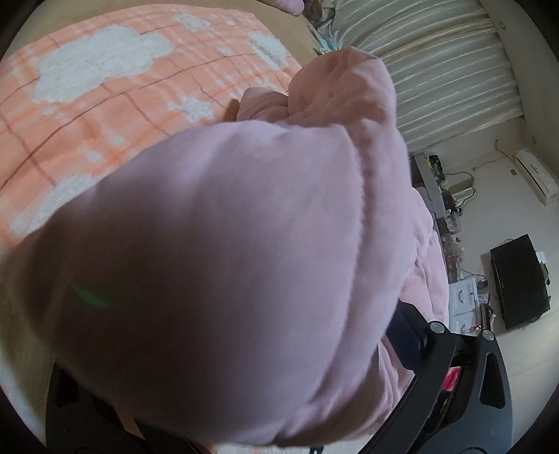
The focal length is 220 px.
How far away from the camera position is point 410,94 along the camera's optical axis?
1.80 meters

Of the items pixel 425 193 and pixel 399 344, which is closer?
pixel 399 344

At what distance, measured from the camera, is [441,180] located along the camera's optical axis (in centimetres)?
220.1

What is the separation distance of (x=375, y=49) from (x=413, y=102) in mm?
762

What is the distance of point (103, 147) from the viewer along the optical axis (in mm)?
87

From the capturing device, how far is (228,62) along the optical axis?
203 mm

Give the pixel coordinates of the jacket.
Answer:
(227, 262)

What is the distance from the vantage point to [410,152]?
7.593 feet

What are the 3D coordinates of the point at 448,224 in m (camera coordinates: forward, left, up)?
(1.764, -1.793, -0.018)

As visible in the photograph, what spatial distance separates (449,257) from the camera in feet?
4.62

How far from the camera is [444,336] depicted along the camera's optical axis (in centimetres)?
5.6

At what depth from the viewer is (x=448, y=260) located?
4.569 feet

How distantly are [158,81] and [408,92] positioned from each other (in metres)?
2.67

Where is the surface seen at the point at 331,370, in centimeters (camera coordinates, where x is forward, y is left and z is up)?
(5.8, -1.7, -4.9)

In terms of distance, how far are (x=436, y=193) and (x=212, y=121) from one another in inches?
92.61

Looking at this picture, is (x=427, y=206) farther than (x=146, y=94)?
Yes

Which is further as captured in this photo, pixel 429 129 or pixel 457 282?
pixel 429 129

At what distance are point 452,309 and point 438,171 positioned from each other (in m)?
1.92
